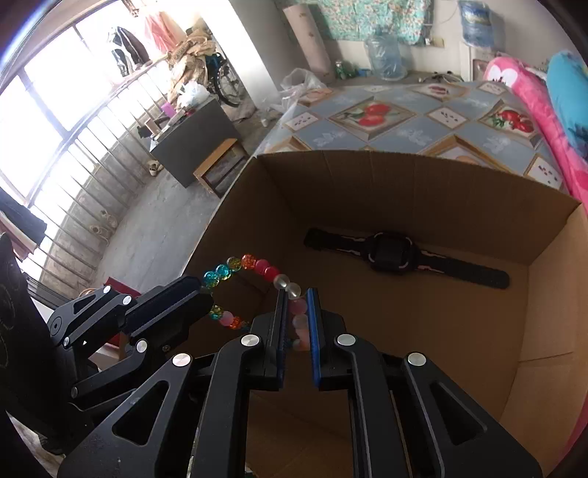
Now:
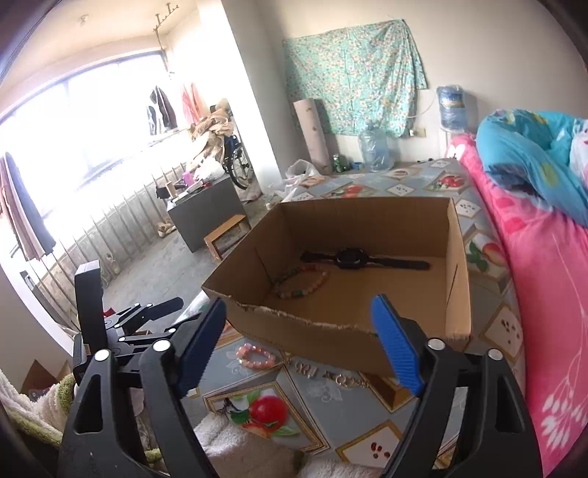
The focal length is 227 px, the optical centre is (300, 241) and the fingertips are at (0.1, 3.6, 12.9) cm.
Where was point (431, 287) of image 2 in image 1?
[509, 321]
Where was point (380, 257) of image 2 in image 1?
[438, 253]
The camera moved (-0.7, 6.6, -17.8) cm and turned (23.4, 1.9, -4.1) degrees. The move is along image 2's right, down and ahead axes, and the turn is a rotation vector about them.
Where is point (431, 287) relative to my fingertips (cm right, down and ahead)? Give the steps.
Match in image 1: (509, 321)
Lens distortion: too large to triangulate
Estimated depth ≈ 25.9 cm
Right of the camera ≈ 17.3 cm
Down from the camera ≈ 6.1 cm
From the fingertips = (right, down, depth) - fingertips = (17.3, 6.1, 25.9) - (0.1, 3.6, 12.9) = (17.2, 2.5, 13.0) cm
Is that point where the fingertips would close? no
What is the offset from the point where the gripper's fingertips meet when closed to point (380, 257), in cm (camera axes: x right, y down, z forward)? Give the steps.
Match in image 1: (438, 253)
Lens distortion: noticeable, but triangulation still works here
With the camera's turn undone = (438, 253) rotated by (-23.4, -1.9, 4.1) degrees = (439, 364)
Disparity in y = 364 - 257 = 107 px
Pixels from centre = 364 - 241 = 123 px
Depth = (focal length * move down - pixels from centre * move ahead) / disparity = (227 * 6.6 - 123 * (-17.8)) / 107 = (1498.2 - (-2189.4)) / 107 = 3687.6 / 107 = 34.5 cm
Right of the camera ≈ 12.8 cm
Down from the camera ≈ 2.5 cm
From the fingertips = (right, down, depth) - fingertips = (12.8, 2.5, 34.5) - (0.1, 3.6, 12.9) = (12.7, -1.1, 21.6) cm
Is that point where the fingertips would close? no
